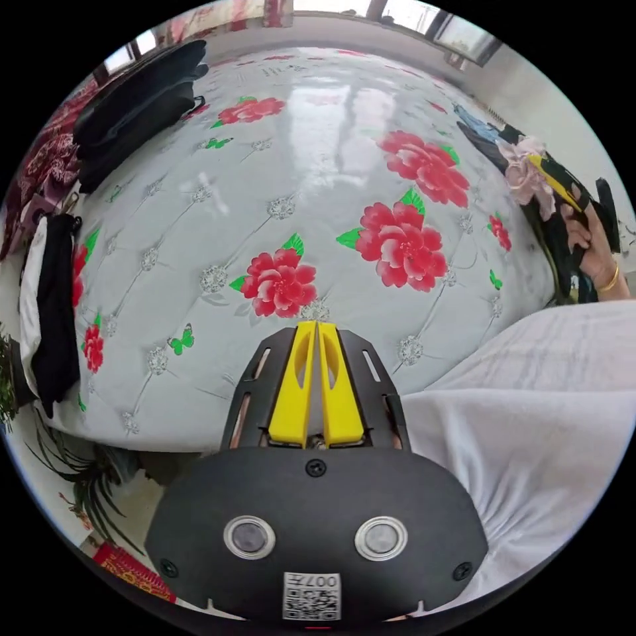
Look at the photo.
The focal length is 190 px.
Operator: For this image, determine the depth of the surface at x=385, y=260. Use a full sentence.
Robot: The surface at x=385, y=260 has a depth from the camera of 23.6 cm.
Operator: Which one is farther, camera-wise: the surface at x=274, y=436 or the surface at x=198, y=197? Use a full sentence.
Robot: Between the surface at x=198, y=197 and the surface at x=274, y=436, the one that lies farther from the camera is the surface at x=198, y=197.
Operator: What is the depth value of the surface at x=218, y=177? Use a full sentence.
Robot: Relative to the camera, the surface at x=218, y=177 sits at a depth of 22.0 cm.
Operator: What's the depth to the surface at x=392, y=250? Use a full sentence.
Robot: The surface at x=392, y=250 is at a depth of 23.8 cm.
Operator: Need depth of the surface at x=421, y=286 from the camera. Use a full sentence.
Robot: The distance from the camera to the surface at x=421, y=286 is 23.7 cm.
